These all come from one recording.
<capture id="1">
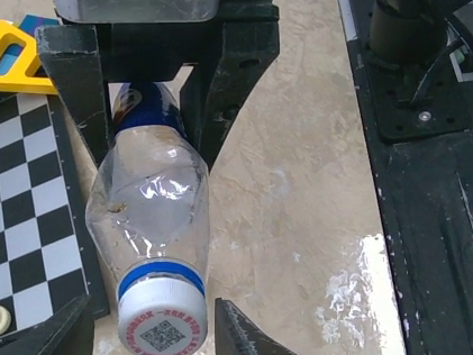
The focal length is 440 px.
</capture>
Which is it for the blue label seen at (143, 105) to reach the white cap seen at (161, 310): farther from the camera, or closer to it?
closer
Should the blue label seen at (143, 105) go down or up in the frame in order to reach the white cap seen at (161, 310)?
down
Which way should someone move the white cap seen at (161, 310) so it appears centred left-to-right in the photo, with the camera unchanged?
right
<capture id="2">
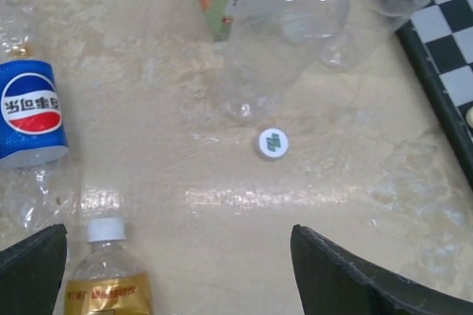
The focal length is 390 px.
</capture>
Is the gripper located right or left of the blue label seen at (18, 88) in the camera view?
right
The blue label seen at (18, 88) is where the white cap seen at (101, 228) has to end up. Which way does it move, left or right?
left
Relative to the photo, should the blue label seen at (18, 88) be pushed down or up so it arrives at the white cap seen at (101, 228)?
down
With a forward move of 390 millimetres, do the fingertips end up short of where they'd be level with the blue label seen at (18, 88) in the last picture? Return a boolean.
false
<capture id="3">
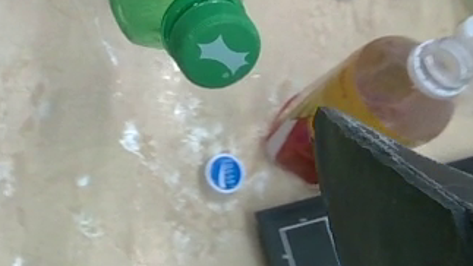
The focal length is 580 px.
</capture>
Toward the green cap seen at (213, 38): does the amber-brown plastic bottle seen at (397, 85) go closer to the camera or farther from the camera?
closer
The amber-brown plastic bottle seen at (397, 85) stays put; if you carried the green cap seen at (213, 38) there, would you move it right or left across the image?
right
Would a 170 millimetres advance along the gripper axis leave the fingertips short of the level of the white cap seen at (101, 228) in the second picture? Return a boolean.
false
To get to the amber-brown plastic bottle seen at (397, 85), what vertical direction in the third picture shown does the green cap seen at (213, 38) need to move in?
down
